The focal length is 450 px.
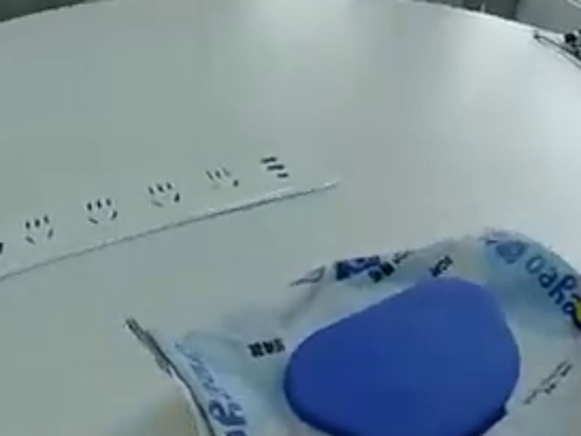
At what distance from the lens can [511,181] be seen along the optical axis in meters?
0.378

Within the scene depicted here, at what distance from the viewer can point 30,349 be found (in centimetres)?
18.4

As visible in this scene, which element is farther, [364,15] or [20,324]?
[364,15]

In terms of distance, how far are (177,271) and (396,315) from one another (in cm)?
12.2

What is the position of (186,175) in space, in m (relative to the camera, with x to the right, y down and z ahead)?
(-0.070, -0.030, 0.301)

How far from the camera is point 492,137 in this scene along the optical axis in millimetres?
442

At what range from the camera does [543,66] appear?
79.4 cm

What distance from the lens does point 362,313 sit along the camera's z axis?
0.573 feet

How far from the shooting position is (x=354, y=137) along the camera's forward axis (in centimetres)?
37.5

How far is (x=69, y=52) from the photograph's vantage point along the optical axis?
467 millimetres

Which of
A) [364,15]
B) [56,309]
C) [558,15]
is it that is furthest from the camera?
[558,15]

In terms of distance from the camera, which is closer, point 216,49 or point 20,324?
point 20,324

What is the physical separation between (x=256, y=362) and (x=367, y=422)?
0.154 ft

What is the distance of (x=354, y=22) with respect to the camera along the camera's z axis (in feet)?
2.225

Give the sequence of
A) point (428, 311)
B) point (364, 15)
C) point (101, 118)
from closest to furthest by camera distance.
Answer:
point (428, 311), point (101, 118), point (364, 15)

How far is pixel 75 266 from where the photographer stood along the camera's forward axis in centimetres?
22.7

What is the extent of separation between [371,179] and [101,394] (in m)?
0.236

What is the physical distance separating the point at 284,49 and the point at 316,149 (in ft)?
0.744

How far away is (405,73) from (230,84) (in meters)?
0.229

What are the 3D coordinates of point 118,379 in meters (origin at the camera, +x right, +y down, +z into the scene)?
(-0.078, 0.071, 0.182)

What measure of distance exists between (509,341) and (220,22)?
1.798 feet

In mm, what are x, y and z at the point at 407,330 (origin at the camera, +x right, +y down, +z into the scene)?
(46, 43, 168)

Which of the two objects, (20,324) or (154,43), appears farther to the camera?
(154,43)
